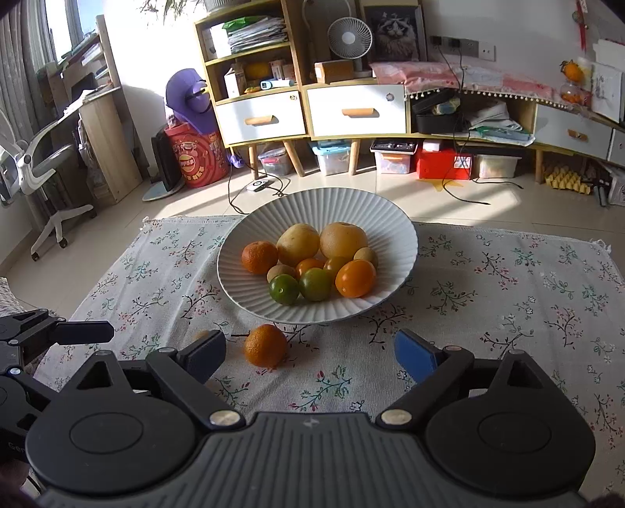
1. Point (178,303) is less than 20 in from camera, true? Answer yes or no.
Yes
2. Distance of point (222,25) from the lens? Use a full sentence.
From the lens, point (222,25) is about 31.1 in away.
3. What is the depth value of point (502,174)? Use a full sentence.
The camera sees point (502,174) at a depth of 39.3 in.
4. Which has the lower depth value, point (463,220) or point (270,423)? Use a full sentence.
Between point (463,220) and point (270,423), the one more in the foreground is point (270,423).
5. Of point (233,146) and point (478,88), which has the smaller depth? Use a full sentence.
Of the two, point (233,146) and point (478,88), the one nearest the camera is point (478,88).
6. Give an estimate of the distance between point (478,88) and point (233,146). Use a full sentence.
The Euclidean distance from point (478,88) to point (233,146) measures 40.1 in.
